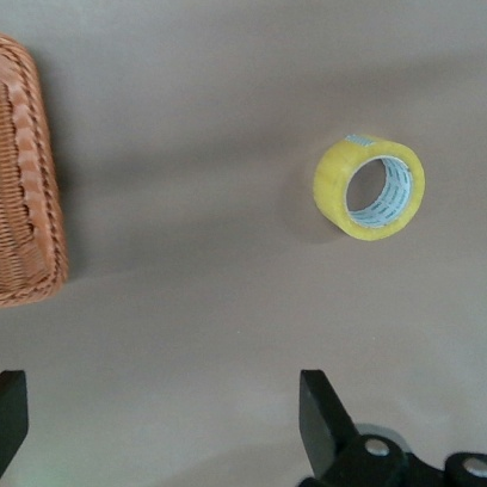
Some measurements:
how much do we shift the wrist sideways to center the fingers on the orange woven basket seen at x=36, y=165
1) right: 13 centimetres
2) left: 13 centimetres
2) left: 13 centimetres
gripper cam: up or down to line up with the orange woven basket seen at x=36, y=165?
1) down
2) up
2) up
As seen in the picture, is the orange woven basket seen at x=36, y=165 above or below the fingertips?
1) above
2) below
1) above
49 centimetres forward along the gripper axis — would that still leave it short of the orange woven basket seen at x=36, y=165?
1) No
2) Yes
1) No
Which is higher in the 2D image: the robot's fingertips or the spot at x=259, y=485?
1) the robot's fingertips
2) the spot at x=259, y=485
1) the robot's fingertips
